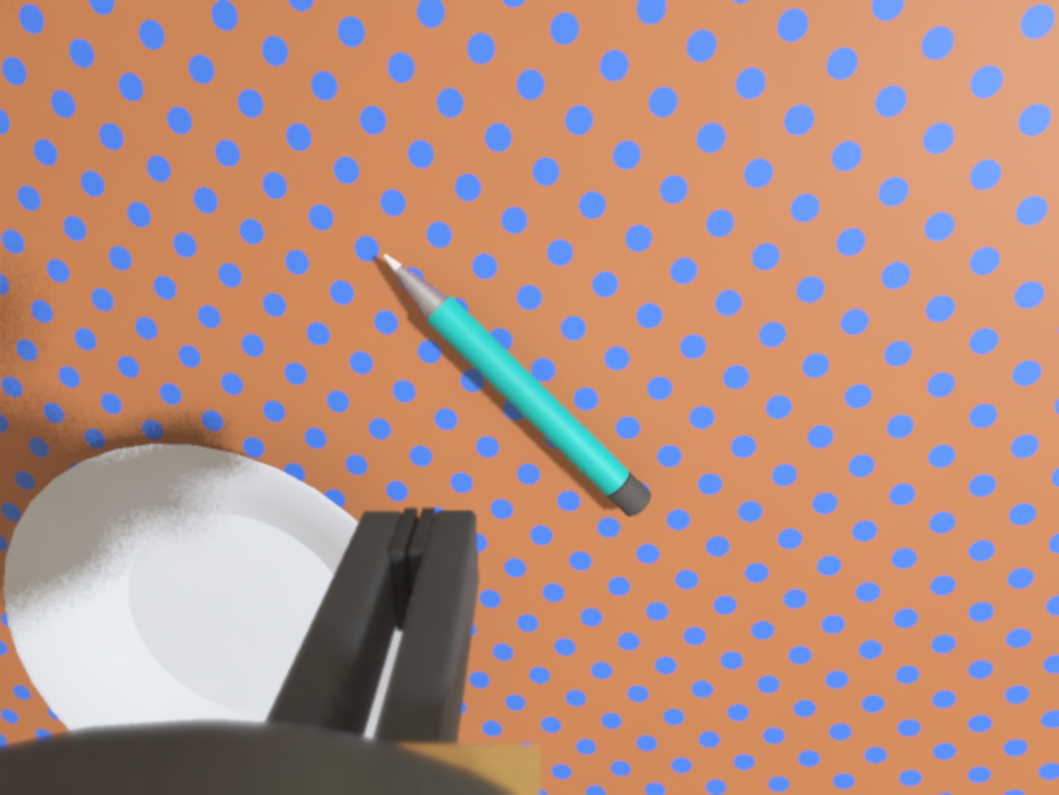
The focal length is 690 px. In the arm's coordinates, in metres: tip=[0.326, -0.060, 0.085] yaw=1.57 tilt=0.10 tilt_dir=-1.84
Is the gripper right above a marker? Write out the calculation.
Marker: at (525, 393)
Spot straight below the gripper: (508, 370)
Error right in the image ≈ 0.006 m
Error up in the image ≈ -0.007 m
Image right, in the arm's axes = (cos(yaw), sin(yaw)) = (cos(1.57), sin(1.57)) = (0.001, 1.000)
Image up, in the arm's axes = (-sin(yaw), cos(yaw)) = (-1.000, 0.001)
Move = error right × image right + error up × image up = 0.006 × (0.001, 1.000) + (-0.007) × (-1.000, 0.001) = (0.007, 0.006) m
Goal = tip + move = (0.326, -0.060) + (0.007, 0.006) = (0.333, -0.054) m
Distance to move = √(0.007² + 0.006²) = 0.009 m
Lined up (within 0.02 m)? 0.009 < 0.02, so yes
